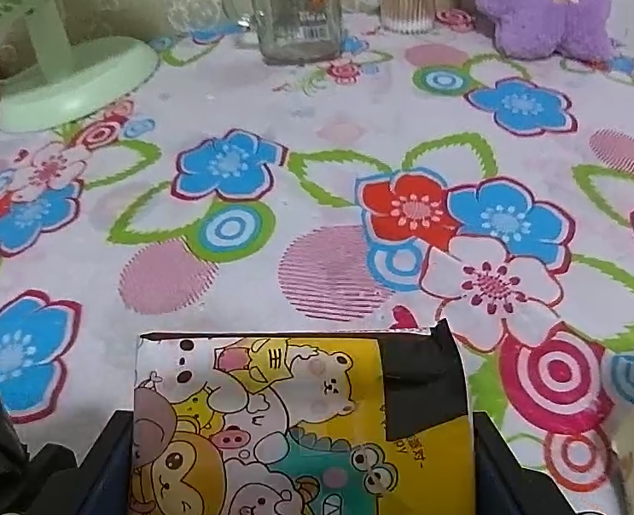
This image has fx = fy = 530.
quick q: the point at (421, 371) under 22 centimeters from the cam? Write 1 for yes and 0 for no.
1
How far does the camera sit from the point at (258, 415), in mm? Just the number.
102
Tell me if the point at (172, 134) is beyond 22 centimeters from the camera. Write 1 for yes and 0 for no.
1
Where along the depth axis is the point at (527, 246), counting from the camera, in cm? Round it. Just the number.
25
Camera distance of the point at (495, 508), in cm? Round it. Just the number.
8
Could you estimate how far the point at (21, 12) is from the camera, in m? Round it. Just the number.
0.33
